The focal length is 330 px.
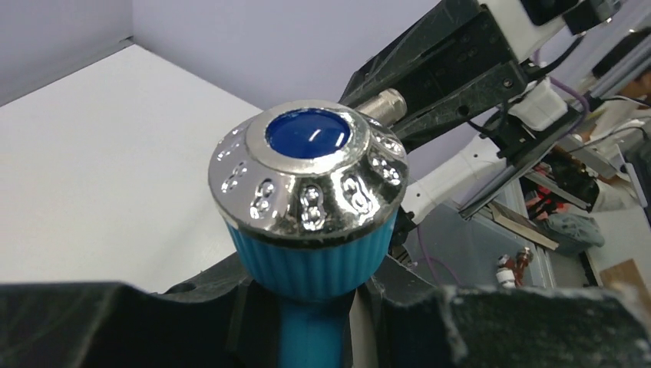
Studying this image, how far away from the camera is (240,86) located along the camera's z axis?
2.917 ft

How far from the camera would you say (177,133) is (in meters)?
0.71

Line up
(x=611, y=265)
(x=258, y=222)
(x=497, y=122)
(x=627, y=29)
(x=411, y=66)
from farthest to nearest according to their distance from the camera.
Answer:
1. (x=611, y=265)
2. (x=627, y=29)
3. (x=497, y=122)
4. (x=411, y=66)
5. (x=258, y=222)

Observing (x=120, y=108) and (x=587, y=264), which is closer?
(x=120, y=108)

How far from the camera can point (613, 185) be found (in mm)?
1423

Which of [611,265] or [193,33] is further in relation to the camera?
[611,265]

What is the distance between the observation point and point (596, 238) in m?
2.32

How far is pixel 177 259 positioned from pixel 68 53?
54.3 cm

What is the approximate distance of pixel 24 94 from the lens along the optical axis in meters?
0.63

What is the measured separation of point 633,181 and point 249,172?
0.72 meters

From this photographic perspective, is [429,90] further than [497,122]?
No

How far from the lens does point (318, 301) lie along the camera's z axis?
0.266 ft

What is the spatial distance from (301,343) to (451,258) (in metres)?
0.78

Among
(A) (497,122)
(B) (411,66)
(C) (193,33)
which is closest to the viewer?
(B) (411,66)

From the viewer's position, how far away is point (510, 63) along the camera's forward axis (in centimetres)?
21.6

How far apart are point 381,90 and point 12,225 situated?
57.4 centimetres

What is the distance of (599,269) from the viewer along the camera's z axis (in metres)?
2.30

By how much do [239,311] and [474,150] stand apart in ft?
1.92

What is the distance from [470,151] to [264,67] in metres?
0.54

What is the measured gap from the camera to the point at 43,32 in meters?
0.64

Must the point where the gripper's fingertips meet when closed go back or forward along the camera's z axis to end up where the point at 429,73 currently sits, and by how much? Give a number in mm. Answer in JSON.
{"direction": "forward", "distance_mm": 93}

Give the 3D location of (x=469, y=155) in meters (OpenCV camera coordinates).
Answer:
(0.243, -0.057, 0.578)

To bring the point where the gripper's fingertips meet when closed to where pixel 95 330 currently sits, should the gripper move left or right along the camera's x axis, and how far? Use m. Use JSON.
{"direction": "left", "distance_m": 0.017}

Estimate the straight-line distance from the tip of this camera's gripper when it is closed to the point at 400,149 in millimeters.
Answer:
79

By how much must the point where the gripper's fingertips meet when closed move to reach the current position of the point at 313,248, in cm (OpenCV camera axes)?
(0.2, -0.5, -8.5)

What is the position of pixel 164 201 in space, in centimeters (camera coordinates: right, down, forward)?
(-29.9, 2.4, 59.9)

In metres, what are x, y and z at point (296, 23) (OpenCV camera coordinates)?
(-0.075, -0.371, 0.747)
